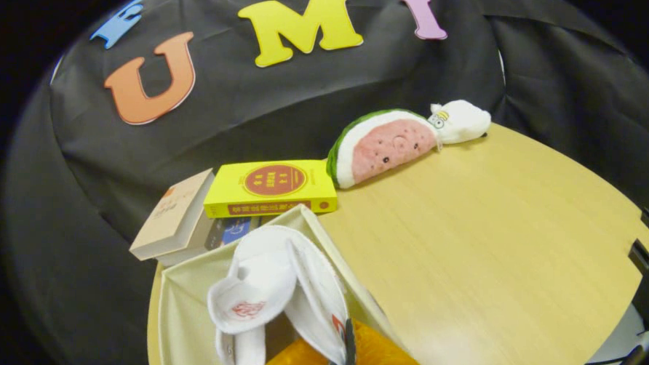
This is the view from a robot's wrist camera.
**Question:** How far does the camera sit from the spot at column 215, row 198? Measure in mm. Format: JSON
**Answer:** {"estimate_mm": 435}

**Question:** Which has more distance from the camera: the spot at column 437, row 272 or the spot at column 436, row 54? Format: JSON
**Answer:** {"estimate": "spot at column 436, row 54"}

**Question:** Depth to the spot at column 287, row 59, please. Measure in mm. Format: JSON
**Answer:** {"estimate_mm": 630}

